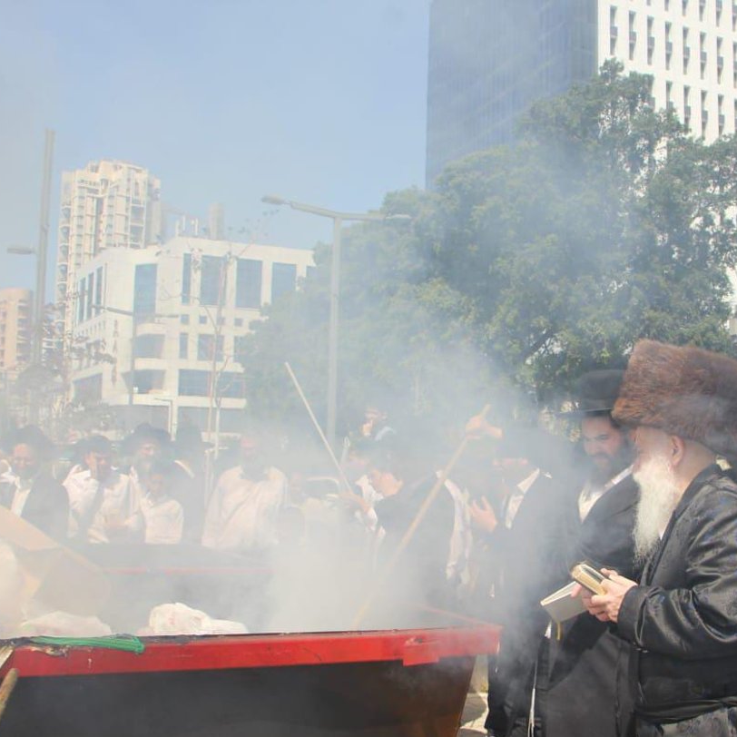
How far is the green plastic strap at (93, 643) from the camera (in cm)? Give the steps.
Edge pixels: (28, 639), (145, 647)
Real span ≈ 26.6 cm
Span in the image = √((145 − 28)² + (647 − 639)²) = 117 px
Focal length ≈ 820 px
Depth = focal length × real span / span in the image = 820 × 26.6 / 117 = 186.4 cm
